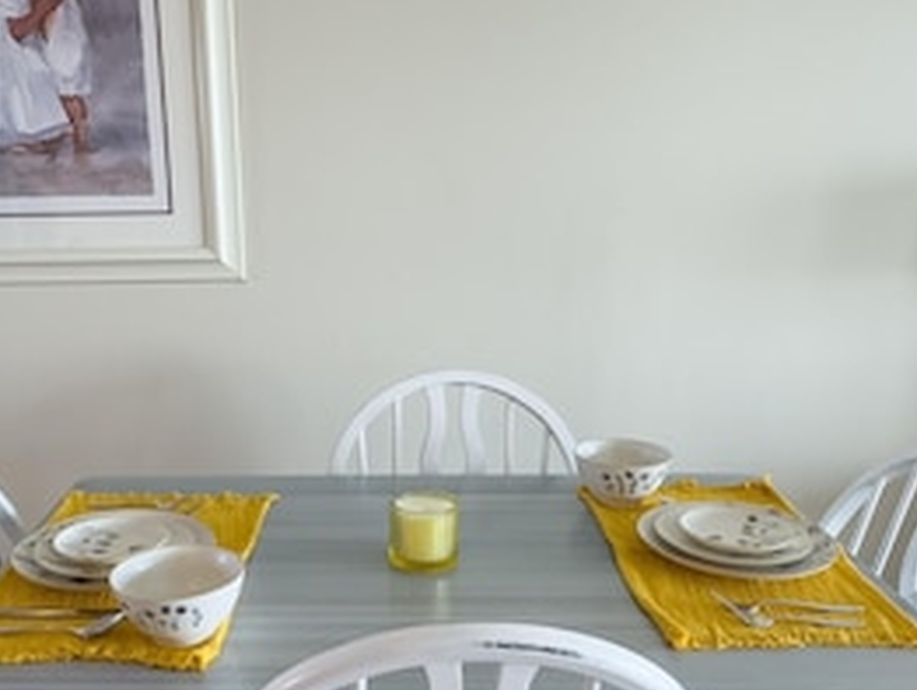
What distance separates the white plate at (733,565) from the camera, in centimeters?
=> about 137.5 centimeters
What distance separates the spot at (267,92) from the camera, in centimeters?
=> about 199.7 centimeters
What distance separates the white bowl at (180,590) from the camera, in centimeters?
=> about 126.2 centimeters
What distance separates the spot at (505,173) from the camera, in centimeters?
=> about 205.3 centimeters
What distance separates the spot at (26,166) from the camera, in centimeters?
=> about 203.6 centimeters
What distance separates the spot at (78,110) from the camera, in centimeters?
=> about 200.0 centimeters
